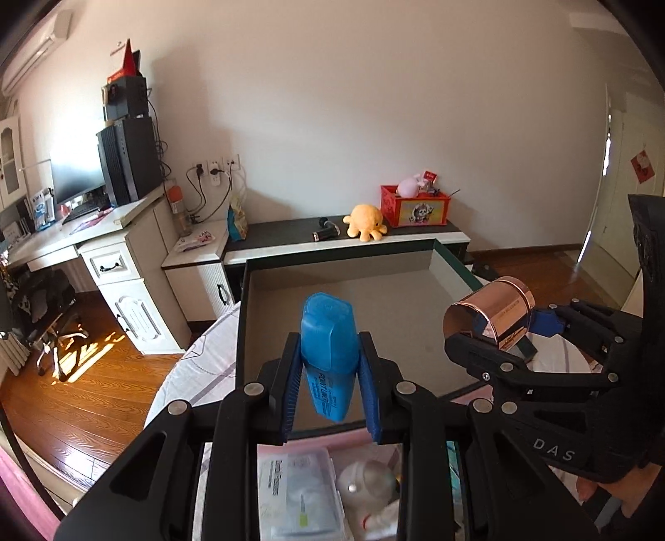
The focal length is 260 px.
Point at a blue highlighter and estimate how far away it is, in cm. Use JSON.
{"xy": [328, 337], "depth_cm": 9.1}
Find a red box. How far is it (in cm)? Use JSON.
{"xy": [426, 209], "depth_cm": 119.7}
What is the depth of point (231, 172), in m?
1.153
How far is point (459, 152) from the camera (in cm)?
125.3
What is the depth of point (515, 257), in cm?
172.6
